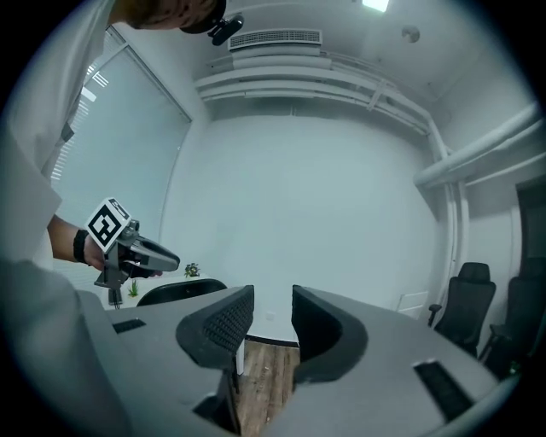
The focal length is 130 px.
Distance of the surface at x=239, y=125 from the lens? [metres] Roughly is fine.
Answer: 1.39 m
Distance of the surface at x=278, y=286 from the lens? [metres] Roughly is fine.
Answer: 1.17 m
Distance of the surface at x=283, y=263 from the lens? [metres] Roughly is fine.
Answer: 1.19 m
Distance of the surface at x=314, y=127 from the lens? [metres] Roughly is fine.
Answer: 1.29 m
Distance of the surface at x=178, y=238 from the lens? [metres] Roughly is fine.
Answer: 1.26 m
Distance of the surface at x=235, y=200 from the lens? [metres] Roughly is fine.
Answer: 1.30 m
